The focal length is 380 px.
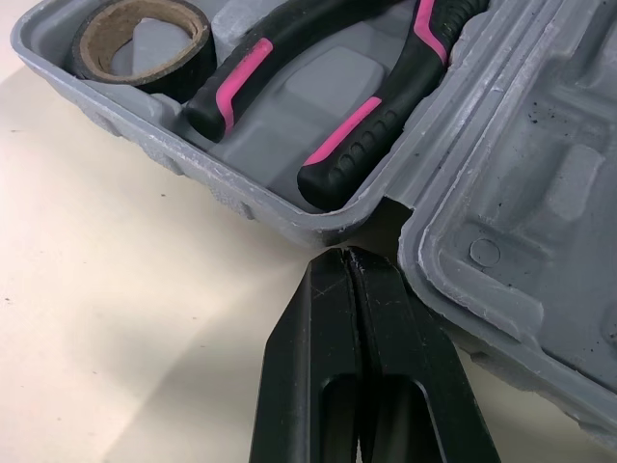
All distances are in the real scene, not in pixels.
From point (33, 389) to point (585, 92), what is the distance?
16.9 cm

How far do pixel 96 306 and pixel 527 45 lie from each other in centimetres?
14.0

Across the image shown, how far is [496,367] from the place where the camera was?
0.08 meters

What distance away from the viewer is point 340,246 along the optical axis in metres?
0.10

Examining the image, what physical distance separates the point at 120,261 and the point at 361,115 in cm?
7.6

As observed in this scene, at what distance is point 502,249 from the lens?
0.09 metres

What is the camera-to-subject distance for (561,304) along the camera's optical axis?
8.8cm

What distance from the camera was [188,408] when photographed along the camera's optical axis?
89 mm

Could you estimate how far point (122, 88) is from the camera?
100mm

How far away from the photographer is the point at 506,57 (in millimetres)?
103

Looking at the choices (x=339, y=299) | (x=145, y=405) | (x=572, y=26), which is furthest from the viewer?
(x=572, y=26)

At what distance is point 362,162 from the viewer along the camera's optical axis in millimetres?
92

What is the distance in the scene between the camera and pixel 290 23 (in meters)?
0.12

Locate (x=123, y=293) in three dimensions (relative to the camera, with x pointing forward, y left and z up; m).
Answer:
(0.101, 0.050, -0.017)

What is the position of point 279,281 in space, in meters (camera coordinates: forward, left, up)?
(0.099, 0.008, -0.013)

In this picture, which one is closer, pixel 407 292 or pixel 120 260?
pixel 407 292

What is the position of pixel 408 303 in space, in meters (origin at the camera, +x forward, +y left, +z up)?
(0.070, -0.018, -0.013)

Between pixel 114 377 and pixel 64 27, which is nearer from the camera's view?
pixel 114 377

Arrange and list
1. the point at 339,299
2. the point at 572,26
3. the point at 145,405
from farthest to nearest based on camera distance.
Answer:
the point at 572,26
the point at 145,405
the point at 339,299

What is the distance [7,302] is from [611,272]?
0.15 m

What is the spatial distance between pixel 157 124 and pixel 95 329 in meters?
0.06

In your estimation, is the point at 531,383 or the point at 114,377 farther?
the point at 114,377

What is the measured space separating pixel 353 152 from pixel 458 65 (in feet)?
0.13
